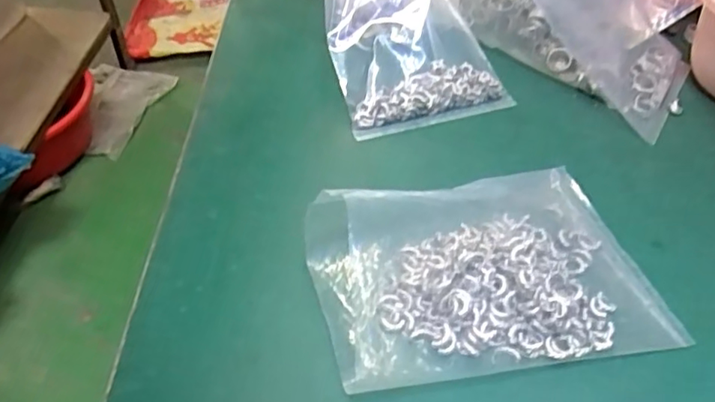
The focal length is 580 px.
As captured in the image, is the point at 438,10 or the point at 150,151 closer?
the point at 438,10

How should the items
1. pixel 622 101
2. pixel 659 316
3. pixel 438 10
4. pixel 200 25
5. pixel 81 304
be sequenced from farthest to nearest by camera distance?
pixel 200 25 > pixel 81 304 > pixel 438 10 > pixel 622 101 > pixel 659 316

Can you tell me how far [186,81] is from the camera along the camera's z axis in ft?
5.708

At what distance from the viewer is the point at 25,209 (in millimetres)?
1352

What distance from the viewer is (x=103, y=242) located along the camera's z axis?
51.47 inches

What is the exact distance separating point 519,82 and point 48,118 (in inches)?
45.64

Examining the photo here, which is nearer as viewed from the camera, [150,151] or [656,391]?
[656,391]

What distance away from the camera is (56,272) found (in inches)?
49.00

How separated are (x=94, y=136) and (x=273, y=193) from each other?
1.320 meters

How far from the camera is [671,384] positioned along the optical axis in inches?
12.01

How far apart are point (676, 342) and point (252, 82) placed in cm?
36.9

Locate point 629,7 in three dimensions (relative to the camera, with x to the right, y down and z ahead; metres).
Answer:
(0.256, -0.181, 0.538)

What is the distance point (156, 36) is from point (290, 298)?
1833 mm

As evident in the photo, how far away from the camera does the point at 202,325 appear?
0.324 m

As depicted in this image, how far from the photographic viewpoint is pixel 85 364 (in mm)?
1086

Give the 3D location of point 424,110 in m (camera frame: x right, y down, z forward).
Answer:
(0.054, -0.072, 0.463)

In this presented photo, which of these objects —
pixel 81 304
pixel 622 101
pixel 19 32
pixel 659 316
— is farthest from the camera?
pixel 19 32

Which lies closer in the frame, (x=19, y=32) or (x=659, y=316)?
(x=659, y=316)

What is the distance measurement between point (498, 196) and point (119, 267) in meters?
1.078

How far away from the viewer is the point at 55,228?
4.366ft

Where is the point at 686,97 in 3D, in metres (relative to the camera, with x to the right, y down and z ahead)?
(0.287, -0.091, 0.499)

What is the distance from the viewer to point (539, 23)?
0.532 metres
